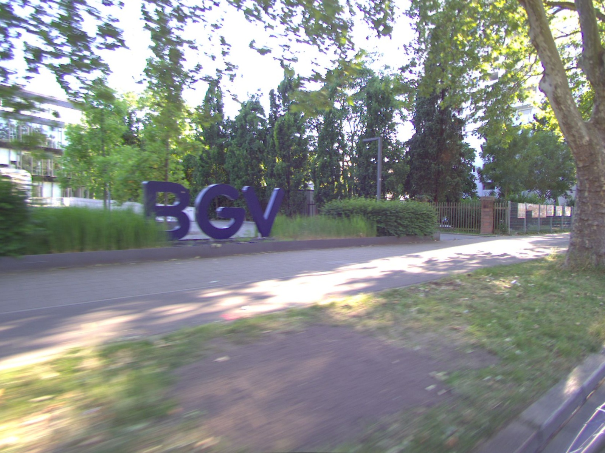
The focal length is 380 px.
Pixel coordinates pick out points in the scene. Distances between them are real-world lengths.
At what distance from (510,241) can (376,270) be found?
1099 cm

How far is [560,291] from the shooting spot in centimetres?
653

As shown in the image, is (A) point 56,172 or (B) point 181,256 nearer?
(B) point 181,256

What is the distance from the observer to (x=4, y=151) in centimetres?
4787

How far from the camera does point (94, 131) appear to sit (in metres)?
19.5

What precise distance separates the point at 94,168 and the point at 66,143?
5.39ft

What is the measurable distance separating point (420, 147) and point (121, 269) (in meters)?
23.2

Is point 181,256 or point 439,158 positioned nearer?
point 181,256

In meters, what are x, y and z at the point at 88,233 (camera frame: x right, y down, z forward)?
(-4.53, 0.13, 8.02)

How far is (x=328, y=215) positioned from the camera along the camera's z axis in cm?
1338

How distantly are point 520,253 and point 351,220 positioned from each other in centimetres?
558

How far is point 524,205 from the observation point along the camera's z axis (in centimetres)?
2291

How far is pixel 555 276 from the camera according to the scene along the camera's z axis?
24.7ft

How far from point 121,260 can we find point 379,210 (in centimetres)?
948

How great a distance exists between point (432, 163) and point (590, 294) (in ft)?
67.5

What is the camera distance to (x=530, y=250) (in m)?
12.7

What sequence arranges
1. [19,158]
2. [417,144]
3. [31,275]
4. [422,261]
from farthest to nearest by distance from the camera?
[19,158], [417,144], [422,261], [31,275]

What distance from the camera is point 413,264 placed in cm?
909

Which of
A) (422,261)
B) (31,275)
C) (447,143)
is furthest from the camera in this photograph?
(447,143)

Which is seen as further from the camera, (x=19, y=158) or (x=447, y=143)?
(x=19, y=158)

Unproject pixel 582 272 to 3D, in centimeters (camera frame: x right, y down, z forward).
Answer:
(585, 93, 776)

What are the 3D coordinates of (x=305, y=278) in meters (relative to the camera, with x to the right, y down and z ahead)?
(0.06, 0.94, 7.06)

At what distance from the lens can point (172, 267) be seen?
7841mm
